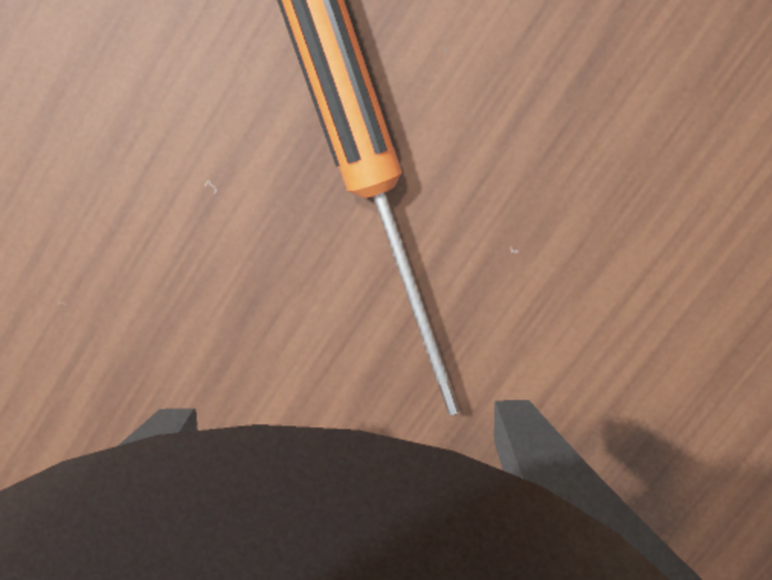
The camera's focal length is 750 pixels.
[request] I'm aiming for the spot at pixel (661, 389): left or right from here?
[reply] Right, that's it.
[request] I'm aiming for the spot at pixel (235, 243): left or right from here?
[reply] Left, that's it.
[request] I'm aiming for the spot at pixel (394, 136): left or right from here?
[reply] Right, that's it.
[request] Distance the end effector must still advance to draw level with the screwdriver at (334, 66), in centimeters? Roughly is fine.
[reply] 5 centimeters or so.
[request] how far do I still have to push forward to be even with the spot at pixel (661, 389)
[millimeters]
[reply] Close to 65 millimeters.
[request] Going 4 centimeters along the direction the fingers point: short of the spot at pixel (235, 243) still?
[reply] yep
